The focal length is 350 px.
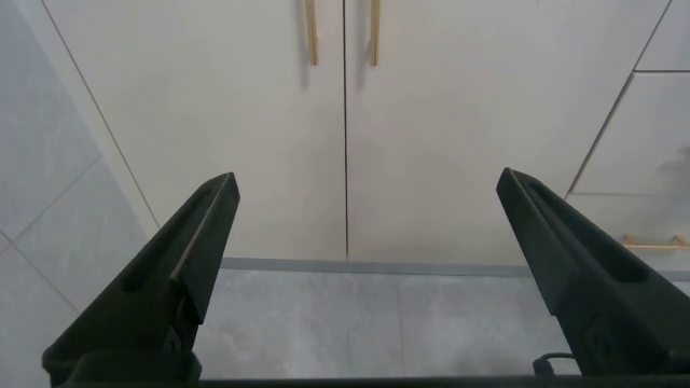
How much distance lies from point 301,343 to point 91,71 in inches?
24.67

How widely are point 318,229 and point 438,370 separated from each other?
0.376m

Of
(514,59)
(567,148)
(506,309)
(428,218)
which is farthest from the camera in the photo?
(506,309)

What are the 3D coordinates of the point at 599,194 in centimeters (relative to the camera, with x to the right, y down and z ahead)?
(47.7, -1.6, 64.5)

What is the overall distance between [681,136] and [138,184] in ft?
3.109

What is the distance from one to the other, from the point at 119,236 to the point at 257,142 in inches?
13.40

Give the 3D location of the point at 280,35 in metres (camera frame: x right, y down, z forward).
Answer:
(-0.088, -0.230, 0.474)

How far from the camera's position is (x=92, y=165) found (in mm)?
595

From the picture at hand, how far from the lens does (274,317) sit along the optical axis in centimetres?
79.9

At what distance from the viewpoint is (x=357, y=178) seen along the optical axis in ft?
2.069

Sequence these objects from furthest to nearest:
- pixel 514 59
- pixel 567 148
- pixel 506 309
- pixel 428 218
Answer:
pixel 506 309
pixel 428 218
pixel 567 148
pixel 514 59

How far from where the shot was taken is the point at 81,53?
0.502 m

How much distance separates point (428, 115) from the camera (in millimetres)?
544

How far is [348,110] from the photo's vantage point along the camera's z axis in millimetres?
544

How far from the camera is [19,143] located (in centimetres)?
47.5

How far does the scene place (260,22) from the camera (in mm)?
465

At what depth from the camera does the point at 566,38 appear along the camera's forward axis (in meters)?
0.458

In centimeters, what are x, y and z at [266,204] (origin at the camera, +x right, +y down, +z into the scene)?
(-15.2, 0.3, 68.0)

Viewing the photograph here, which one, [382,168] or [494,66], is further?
[382,168]

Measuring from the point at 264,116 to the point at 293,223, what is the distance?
9.42 inches

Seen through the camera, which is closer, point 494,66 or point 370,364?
point 494,66

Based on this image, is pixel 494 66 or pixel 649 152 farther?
pixel 649 152

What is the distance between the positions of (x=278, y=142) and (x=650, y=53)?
0.554 m
